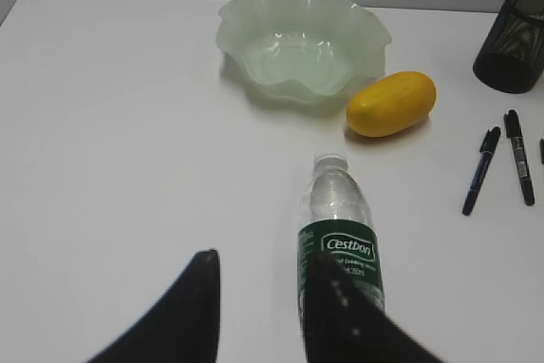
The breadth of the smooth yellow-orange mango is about 5.8cm.
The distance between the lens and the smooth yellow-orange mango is 49.2cm.
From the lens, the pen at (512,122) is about 54.3cm away.
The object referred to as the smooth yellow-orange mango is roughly 10.4cm long.
